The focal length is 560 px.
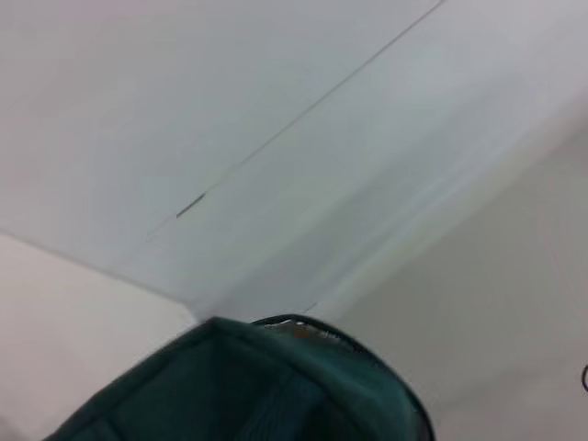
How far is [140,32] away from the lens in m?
0.416

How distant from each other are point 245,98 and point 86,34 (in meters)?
0.187

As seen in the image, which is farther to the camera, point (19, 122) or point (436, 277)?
point (436, 277)

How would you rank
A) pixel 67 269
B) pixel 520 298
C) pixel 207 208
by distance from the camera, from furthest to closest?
pixel 520 298
pixel 207 208
pixel 67 269

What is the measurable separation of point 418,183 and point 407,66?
1.331 ft

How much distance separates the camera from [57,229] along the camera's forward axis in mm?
538

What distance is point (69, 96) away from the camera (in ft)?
1.389

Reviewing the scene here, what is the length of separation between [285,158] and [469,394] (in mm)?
1057

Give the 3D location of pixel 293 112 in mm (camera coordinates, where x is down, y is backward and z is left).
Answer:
(-122, -619, -6)

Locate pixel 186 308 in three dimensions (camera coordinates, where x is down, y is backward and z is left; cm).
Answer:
(13.1, -85.7, 15.7)

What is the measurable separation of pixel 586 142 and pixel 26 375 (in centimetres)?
152.3

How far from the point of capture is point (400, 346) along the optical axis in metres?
1.512

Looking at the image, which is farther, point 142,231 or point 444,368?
point 444,368

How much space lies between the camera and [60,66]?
1.307 ft

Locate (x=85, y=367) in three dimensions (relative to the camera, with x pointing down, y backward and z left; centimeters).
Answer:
(12.3, -47.7, 17.1)

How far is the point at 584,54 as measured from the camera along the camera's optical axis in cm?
104.3

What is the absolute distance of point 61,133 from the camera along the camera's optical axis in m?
0.448

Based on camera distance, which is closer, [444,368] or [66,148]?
[66,148]

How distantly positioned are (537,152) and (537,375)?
1.874ft

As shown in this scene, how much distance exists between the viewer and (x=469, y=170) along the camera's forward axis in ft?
3.921

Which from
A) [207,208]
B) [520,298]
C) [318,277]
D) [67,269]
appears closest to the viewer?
[67,269]

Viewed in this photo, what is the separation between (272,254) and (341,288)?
46.0 cm

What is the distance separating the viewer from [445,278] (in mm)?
1522
